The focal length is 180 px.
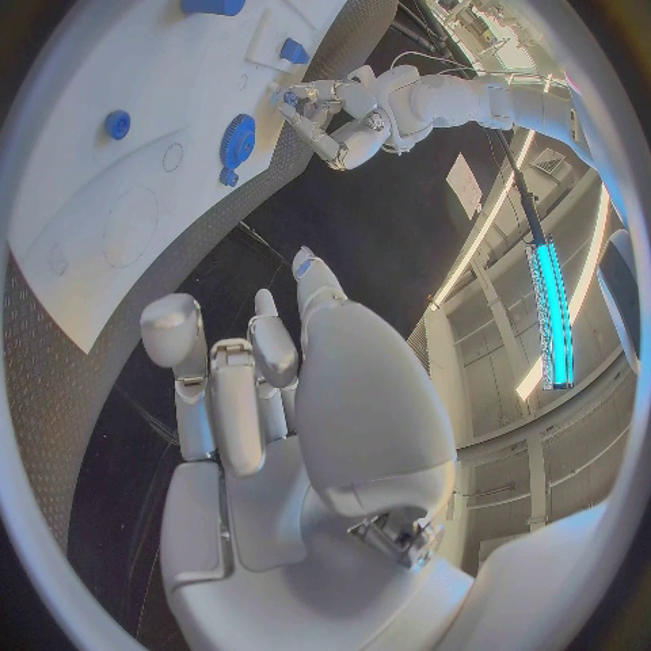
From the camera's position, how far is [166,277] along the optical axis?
0.191m

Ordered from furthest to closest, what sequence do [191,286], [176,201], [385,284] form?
[385,284] > [191,286] > [176,201]

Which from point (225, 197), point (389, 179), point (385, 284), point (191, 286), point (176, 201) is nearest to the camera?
point (176, 201)

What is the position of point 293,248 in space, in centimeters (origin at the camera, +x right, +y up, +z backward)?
(-14.8, 35.1, -102.0)

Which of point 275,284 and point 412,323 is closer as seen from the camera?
point 275,284

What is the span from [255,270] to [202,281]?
0.897 ft

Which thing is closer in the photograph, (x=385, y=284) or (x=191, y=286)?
(x=191, y=286)

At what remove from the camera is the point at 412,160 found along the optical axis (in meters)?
0.786

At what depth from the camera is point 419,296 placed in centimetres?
108.2

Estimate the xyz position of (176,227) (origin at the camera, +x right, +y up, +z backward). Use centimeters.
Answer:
(-16.9, 9.3, -16.7)

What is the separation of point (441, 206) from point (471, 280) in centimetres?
254.4

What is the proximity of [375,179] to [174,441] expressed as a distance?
1.331 meters

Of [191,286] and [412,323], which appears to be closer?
[191,286]

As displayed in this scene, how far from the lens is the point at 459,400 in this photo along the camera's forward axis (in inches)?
75.33

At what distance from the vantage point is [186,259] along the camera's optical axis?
0.224m

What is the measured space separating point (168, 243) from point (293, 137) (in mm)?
351

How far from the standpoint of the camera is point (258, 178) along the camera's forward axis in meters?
0.316

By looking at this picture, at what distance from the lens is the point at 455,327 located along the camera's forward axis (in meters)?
2.698

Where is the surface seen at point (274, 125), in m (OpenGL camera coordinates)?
(-0.077, 0.275, -0.238)

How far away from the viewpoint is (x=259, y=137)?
0.224m

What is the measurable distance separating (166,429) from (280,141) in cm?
79.6

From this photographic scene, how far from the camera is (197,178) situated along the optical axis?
15.6 centimetres

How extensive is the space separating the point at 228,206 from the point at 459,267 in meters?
2.866
